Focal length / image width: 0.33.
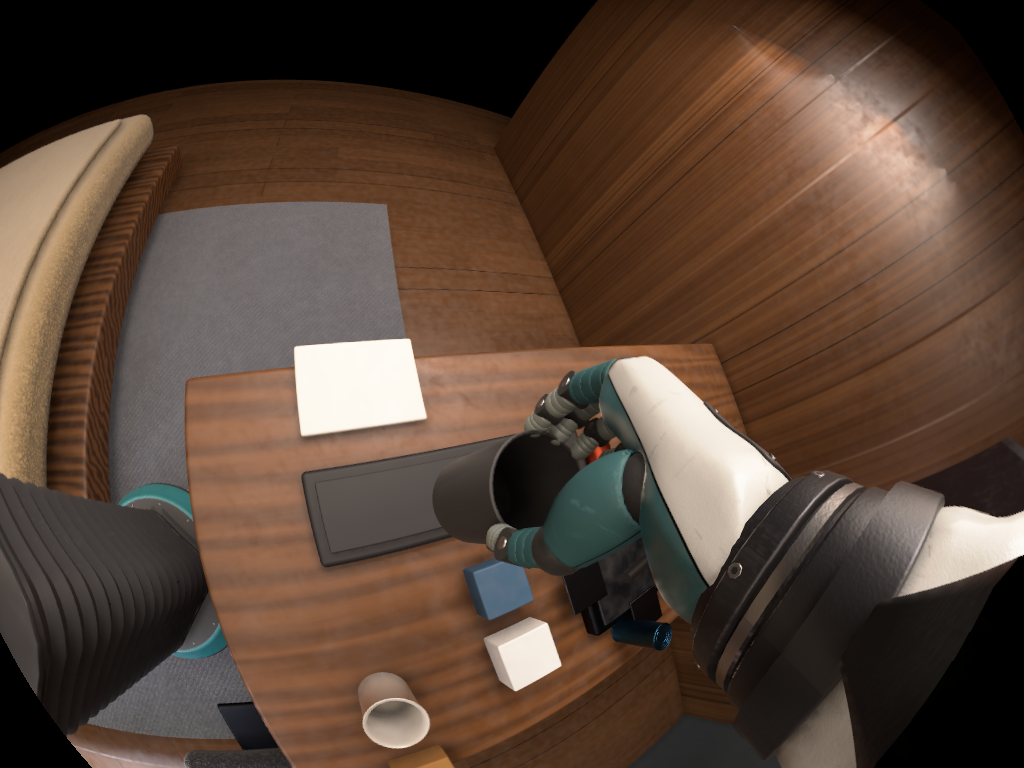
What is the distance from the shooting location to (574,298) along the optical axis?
200.3cm

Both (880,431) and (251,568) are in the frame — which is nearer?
(251,568)

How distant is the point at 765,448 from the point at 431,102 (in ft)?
12.37

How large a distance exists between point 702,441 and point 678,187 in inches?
67.38

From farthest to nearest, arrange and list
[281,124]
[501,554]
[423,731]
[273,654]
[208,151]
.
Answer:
[281,124] → [208,151] → [273,654] → [423,731] → [501,554]

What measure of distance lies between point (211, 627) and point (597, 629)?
1022mm

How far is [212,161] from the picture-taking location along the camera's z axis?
1207mm

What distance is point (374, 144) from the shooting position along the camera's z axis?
1.88 meters

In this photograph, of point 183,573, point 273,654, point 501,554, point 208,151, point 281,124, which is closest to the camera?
point 501,554

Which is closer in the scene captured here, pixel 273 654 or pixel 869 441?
pixel 273 654

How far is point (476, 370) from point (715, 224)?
127.1cm

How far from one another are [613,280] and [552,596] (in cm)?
158.7

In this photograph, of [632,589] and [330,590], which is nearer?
[330,590]

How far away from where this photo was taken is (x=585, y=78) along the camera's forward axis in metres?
1.58

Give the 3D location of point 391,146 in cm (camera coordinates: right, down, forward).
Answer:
(-86.7, -170.8, 195.0)

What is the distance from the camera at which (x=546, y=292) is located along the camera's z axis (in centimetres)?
205.3

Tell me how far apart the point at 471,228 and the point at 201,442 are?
75.65 inches

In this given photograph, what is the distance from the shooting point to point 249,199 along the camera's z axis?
1.28 meters

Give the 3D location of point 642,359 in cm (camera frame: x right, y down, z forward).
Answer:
(5.2, -1.0, 13.0)

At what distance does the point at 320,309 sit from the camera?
4.258ft

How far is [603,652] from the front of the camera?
1.825 ft

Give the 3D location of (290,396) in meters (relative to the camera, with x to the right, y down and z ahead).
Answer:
(-0.364, 0.021, 0.483)

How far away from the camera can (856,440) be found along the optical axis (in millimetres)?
785
